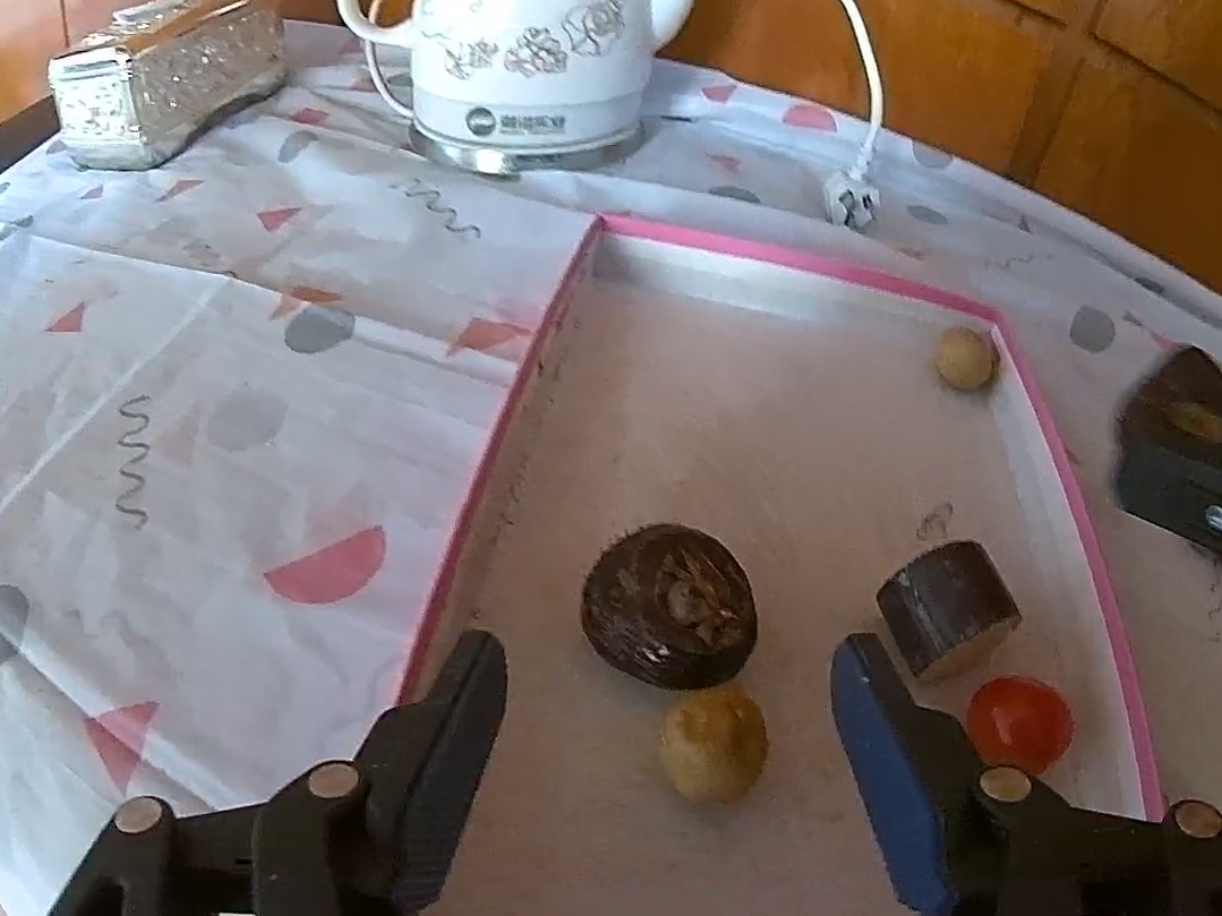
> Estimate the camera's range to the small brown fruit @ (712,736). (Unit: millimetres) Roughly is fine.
141
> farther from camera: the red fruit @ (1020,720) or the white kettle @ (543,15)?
white kettle
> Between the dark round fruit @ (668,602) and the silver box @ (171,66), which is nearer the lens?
dark round fruit
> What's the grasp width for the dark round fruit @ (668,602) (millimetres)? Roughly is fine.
43
